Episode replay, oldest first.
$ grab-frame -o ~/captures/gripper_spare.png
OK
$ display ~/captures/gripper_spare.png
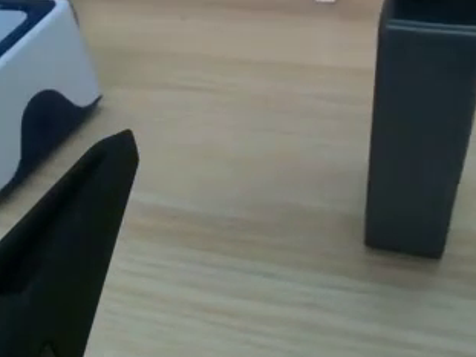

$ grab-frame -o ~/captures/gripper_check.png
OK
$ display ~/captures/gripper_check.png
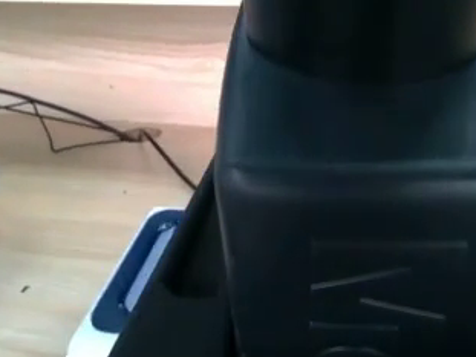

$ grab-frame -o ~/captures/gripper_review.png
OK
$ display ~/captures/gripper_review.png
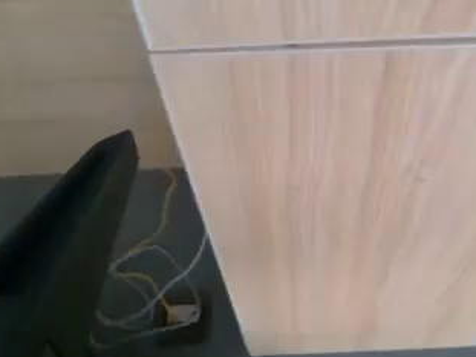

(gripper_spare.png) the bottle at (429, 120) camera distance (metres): 0.166
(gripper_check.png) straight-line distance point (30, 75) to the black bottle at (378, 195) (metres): 0.659
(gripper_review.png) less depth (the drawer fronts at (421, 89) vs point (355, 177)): drawer fronts at (421, 89)
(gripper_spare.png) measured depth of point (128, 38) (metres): 0.418
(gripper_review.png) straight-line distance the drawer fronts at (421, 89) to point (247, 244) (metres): 0.316
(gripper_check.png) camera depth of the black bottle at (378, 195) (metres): 0.052
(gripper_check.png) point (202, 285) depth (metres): 0.085
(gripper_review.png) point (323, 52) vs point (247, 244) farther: point (247, 244)
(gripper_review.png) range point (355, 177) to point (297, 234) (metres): 0.137
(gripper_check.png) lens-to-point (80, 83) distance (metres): 0.627
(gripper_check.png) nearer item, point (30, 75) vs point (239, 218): point (239, 218)
